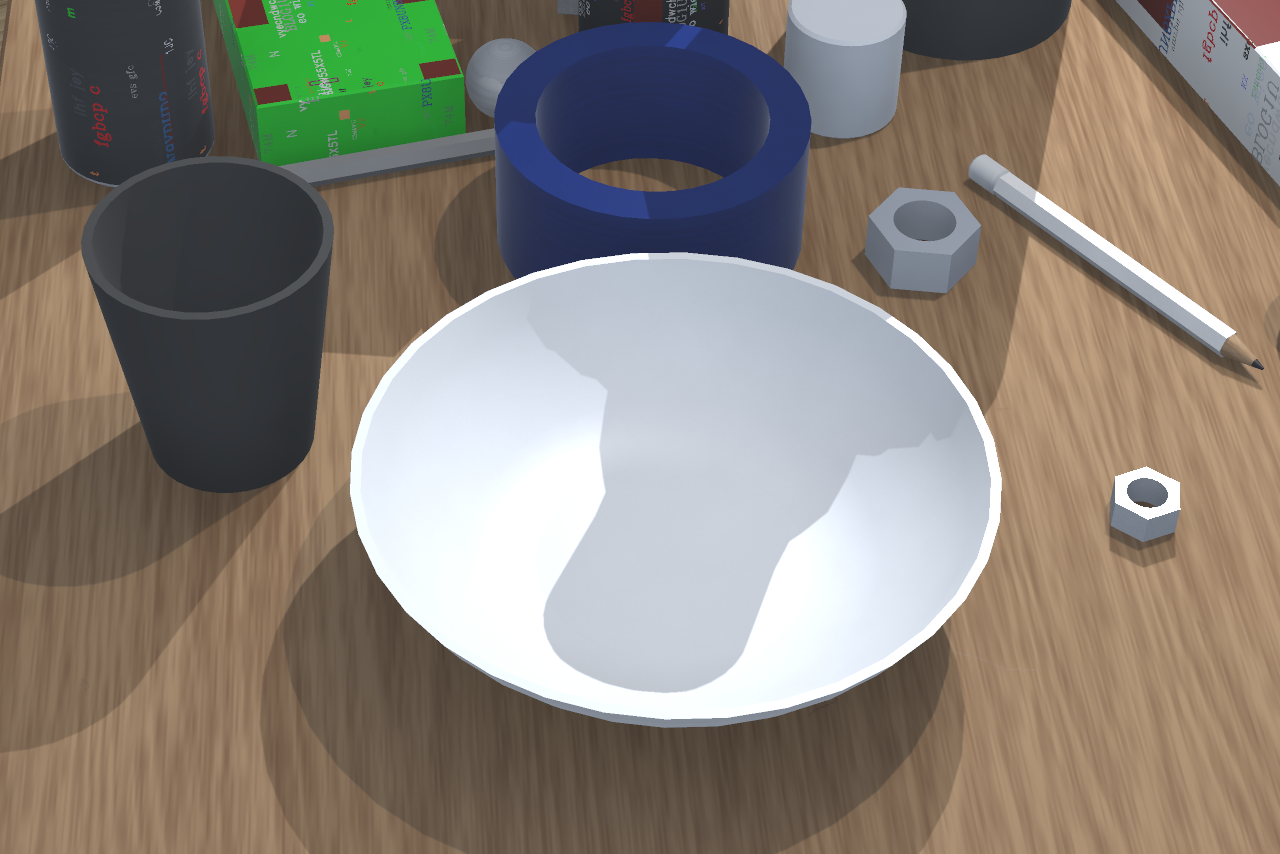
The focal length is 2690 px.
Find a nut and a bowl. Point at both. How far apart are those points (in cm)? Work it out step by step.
Nut: at (929, 224), depth: about 89.7 cm
Bowl: at (675, 488), depth: about 81.2 cm
Difference across the image: about 12.2 cm
Depth difference = 89.7 - 81.2 = 8.5 cm
Distance = sqrt(difference across the image^2 + depth difference^2) = sqrt(12.2^2 + 8.5^2) = 14.9 cm
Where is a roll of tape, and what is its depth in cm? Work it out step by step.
Pixel: (656, 116)
Edge pixels: (495, 153), (809, 142)
Size in the image = sqrt((809 - 495)^2 + (153 - 142)^2) = 314 px
Physical size: about 10.0 cm
Distance = focal length * physical size / size in the image = 2690 * 10.0 / 314 = 85.7 cm
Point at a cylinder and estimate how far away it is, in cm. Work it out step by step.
Pixel: (846, 62)
Edge pixels: (786, 69), (900, 69)
Size in the image = 900 - 786 = 114 px
Physical size: about 3.9 cm
Distance = focal length * physical size / size in the image = 2690 * 3.9 / 114 = 92.0 cm
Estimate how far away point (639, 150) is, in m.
0.928
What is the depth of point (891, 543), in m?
0.785
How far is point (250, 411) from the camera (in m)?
0.785
